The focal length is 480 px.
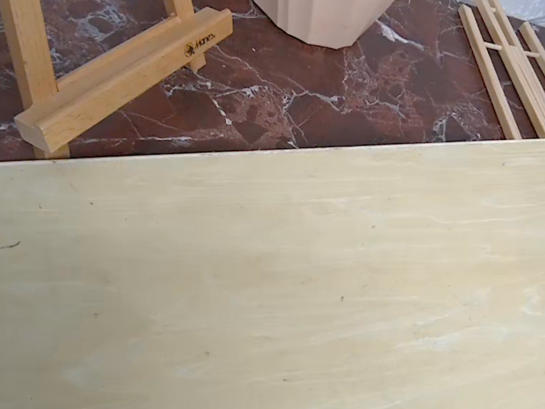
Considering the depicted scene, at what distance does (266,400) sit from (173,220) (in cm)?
12.1

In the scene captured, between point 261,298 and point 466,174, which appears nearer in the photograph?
point 261,298

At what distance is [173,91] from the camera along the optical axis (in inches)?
17.36

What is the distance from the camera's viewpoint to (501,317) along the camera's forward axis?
0.31 metres

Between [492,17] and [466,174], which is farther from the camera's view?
[492,17]

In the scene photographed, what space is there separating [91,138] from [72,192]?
86mm

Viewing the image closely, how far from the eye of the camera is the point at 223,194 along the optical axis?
330 millimetres

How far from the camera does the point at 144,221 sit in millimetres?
314

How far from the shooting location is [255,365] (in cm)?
27.7

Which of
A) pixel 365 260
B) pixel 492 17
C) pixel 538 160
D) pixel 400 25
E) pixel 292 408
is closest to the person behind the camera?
pixel 292 408

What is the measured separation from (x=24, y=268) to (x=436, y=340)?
25.0cm

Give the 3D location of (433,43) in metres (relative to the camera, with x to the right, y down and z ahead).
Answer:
(0.217, -0.200, 0.631)

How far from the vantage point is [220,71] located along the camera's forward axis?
1.552 feet

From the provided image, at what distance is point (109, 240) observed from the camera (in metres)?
0.30

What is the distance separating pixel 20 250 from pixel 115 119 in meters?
0.14

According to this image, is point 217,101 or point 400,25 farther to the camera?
point 400,25

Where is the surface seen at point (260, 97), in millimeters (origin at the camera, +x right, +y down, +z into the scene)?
(-9, -96, 476)

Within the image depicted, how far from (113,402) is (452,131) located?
46.1 centimetres

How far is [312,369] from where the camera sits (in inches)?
11.00

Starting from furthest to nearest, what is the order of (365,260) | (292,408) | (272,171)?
(272,171) → (365,260) → (292,408)

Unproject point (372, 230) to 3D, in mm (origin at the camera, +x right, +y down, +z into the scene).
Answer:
(71, 18, 329)

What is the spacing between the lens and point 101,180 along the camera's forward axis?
0.33m

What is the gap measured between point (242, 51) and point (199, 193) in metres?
0.22
